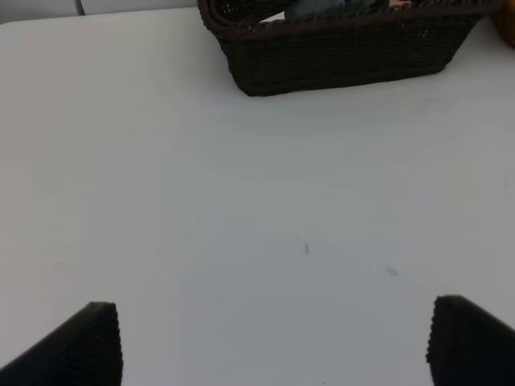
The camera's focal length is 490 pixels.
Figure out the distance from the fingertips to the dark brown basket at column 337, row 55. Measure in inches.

14.8 inches.

